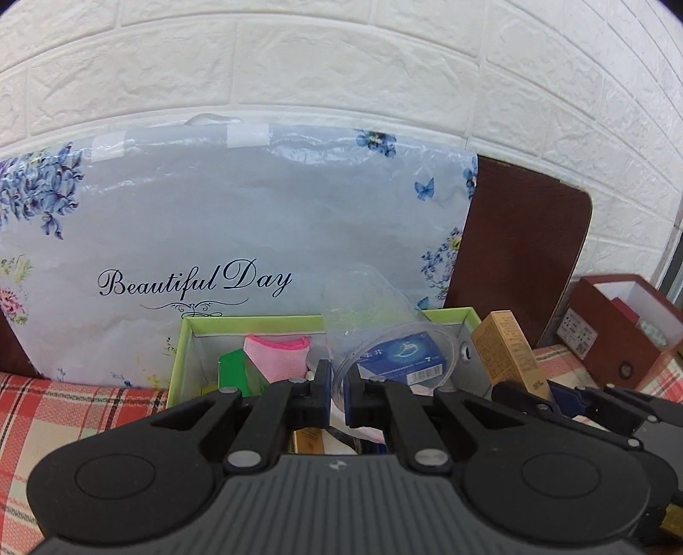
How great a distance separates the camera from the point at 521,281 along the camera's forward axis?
32.3 cm

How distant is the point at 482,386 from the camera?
273 millimetres

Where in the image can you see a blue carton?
(406,358)

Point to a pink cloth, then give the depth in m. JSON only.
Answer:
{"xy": [278, 354], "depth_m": 0.268}

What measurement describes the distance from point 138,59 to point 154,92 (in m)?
0.033

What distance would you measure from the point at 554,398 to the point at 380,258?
177 mm

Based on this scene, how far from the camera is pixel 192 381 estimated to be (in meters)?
0.235

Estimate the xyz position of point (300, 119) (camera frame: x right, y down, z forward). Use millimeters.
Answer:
(-27, -124, 208)

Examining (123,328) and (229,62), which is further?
(123,328)

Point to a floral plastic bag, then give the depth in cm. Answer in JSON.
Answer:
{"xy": [239, 238], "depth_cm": 22.8}

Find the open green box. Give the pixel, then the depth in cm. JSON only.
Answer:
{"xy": [187, 337], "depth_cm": 24.4}

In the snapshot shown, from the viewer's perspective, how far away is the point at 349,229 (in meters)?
0.244

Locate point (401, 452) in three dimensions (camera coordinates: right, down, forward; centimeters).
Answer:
(1.5, 3.8, 6.5)

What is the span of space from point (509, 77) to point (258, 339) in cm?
33.4

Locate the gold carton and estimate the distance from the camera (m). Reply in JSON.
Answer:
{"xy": [505, 354], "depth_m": 0.189}

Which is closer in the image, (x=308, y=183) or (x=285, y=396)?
(x=285, y=396)

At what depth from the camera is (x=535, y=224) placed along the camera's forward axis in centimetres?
28.4

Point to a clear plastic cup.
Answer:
[376,324]

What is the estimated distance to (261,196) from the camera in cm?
21.5

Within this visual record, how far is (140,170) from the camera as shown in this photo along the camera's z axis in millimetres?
181

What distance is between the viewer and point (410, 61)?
0.198m

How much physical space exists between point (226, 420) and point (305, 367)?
19.9cm

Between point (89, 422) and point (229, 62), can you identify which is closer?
point (229, 62)
